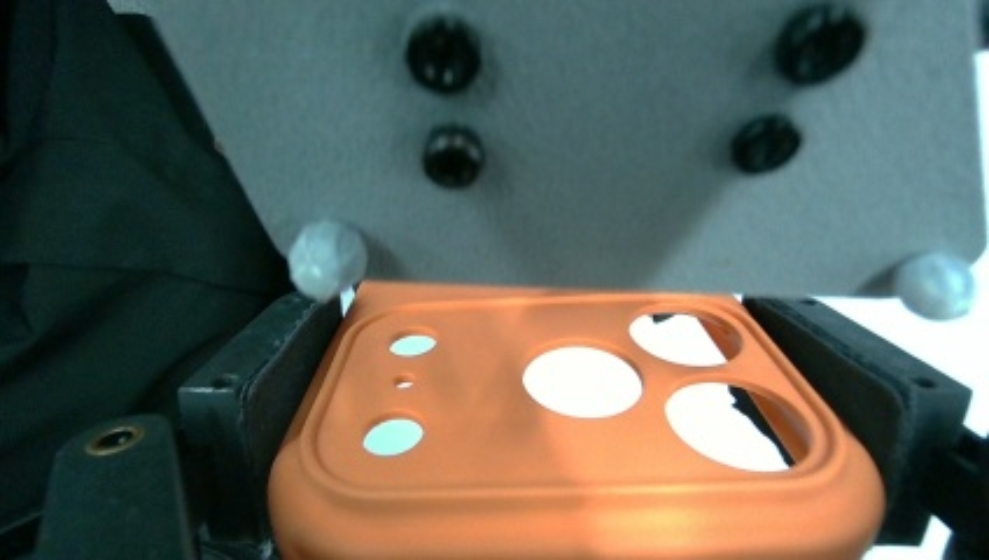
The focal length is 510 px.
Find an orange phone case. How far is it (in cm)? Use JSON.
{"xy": [523, 481], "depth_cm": 5.5}
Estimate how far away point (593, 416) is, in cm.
6.3
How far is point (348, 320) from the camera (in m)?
0.085
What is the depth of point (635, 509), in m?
0.052
